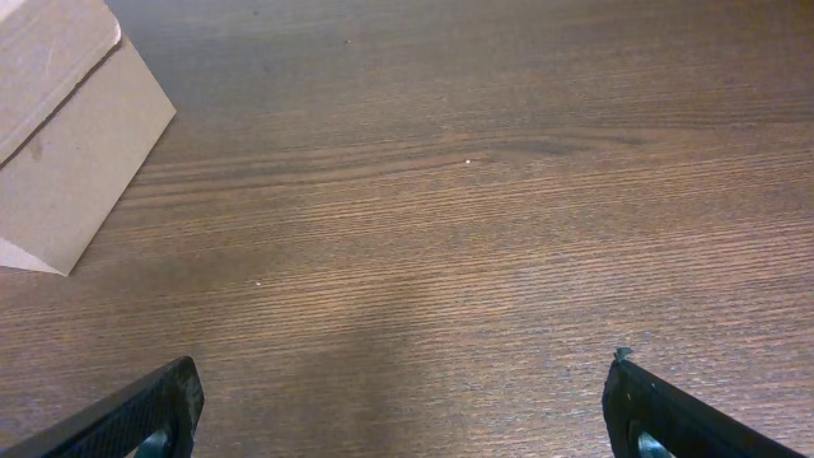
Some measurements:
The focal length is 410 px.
fingertips—the box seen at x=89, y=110 distance? I need it in inches. Digits only.
9.5

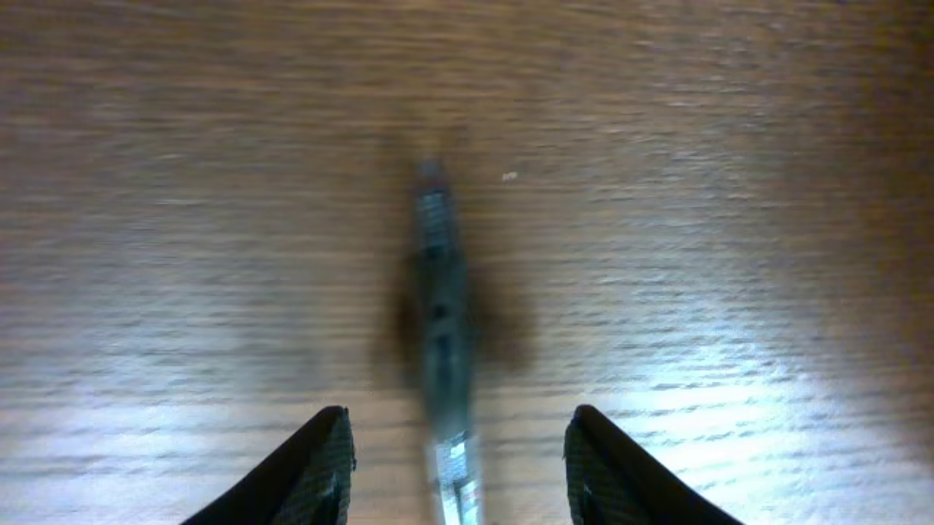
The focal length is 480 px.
fingertips—the grey pen distance? I need it in inches. Digits only.
0.8

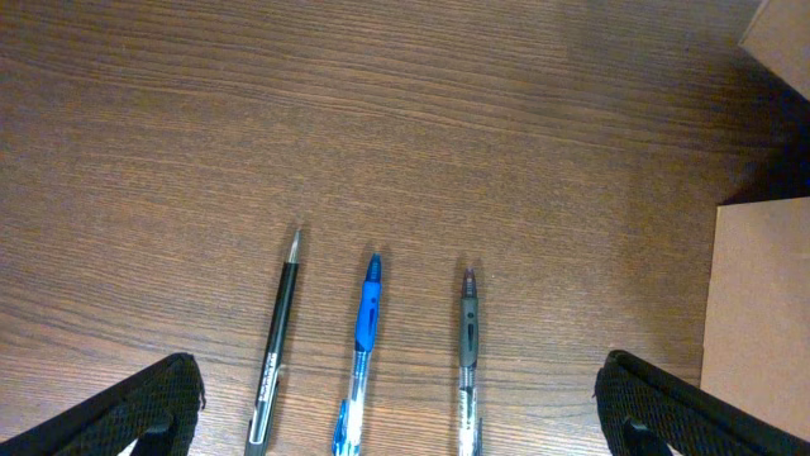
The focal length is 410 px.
fingertips—the blue pen seen at x=349, y=419 distance? I need it in inches. Digits only.
6.7

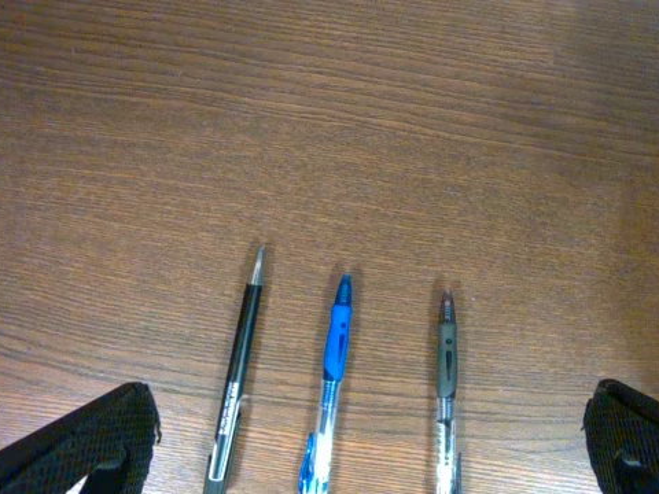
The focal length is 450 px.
fingertips—the grey pen seen at x=229, y=412 distance? I need it in inches. Digits only.
6.9

